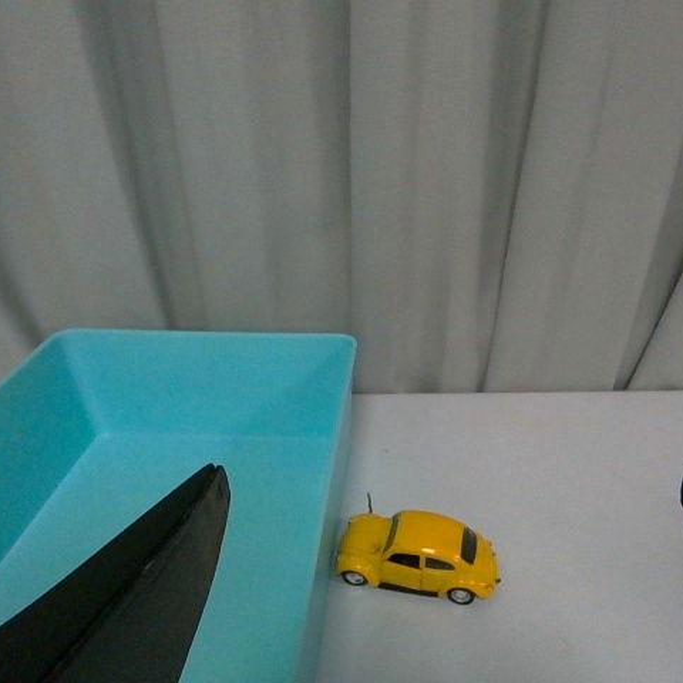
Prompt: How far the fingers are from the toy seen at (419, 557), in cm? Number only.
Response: 27.3

